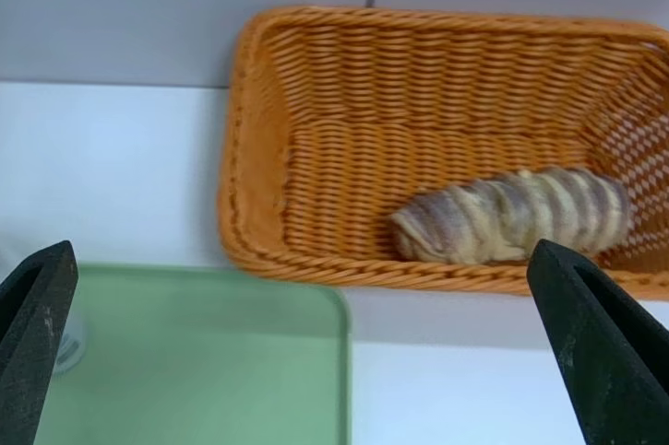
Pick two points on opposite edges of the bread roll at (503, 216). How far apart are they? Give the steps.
Actual size ~ 15.2 cm
Opposite edges: (393, 224), (631, 208)
Apparent size = sqrt((631 - 393)**2 + (224 - 208)**2) = 239 px
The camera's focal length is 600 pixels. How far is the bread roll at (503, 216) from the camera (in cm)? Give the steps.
Depth = focal length * actual size / apparent size = 600 * 15.2 / 239 = 38.2 cm
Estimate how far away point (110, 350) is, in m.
0.407
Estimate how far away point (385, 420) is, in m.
0.386
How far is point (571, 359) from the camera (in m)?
0.104
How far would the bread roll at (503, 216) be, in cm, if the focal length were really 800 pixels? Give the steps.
Depth = focal length * actual size / apparent size = 800 * 15.2 / 239 = 50.9 cm
